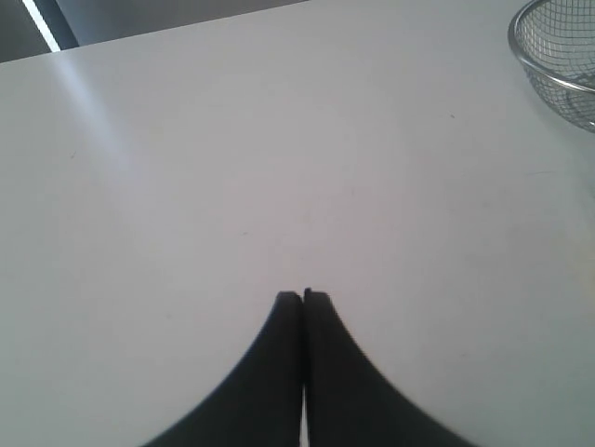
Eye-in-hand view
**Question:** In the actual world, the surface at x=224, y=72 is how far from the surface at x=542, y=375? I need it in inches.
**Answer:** approximately 18.1 in

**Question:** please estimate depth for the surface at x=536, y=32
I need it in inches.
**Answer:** approximately 15.2 in

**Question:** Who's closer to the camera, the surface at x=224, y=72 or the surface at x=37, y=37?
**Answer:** the surface at x=224, y=72

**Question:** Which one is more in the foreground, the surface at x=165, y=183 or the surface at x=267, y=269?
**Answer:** the surface at x=267, y=269

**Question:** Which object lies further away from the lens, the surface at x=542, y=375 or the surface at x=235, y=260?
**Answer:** the surface at x=235, y=260

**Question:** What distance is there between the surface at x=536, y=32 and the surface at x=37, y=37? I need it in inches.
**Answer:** approximately 35.3 in

